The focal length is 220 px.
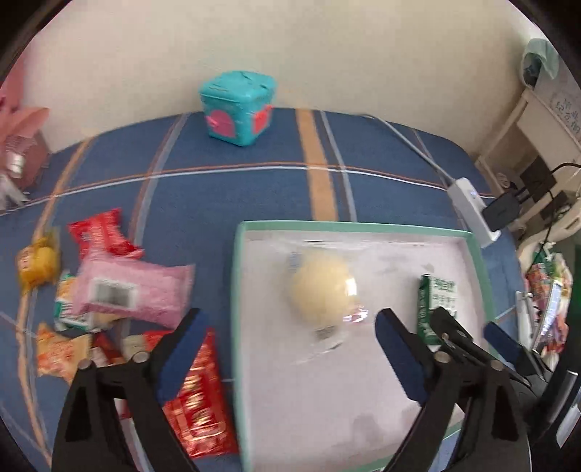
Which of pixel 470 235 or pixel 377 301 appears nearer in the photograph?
pixel 377 301

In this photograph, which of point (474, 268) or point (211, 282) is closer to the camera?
point (211, 282)

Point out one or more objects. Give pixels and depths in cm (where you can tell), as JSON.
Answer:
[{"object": "clear wrapper", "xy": [321, 288]}, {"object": "white power strip", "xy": [472, 207], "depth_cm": 25.3}, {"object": "pink pack", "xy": [134, 290], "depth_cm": 13.6}]

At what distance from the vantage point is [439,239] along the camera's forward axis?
0.758ft

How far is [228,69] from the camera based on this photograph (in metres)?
0.248

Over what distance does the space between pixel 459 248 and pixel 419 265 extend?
0.293 feet

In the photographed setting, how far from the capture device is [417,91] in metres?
0.284

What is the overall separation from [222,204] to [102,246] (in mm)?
135

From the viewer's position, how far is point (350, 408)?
0.509 feet

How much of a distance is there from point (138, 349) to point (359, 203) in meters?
0.270

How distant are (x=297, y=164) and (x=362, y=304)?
0.177 meters

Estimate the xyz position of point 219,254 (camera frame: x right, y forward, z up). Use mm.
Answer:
(-65, 202, -5)

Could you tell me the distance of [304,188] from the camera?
243mm

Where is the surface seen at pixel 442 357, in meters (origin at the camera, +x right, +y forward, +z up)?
(0.059, 0.064, -0.042)

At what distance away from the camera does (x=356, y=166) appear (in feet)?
0.887

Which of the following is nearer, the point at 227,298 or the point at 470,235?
the point at 227,298

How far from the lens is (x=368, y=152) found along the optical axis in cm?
29.0

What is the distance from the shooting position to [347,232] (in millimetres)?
212
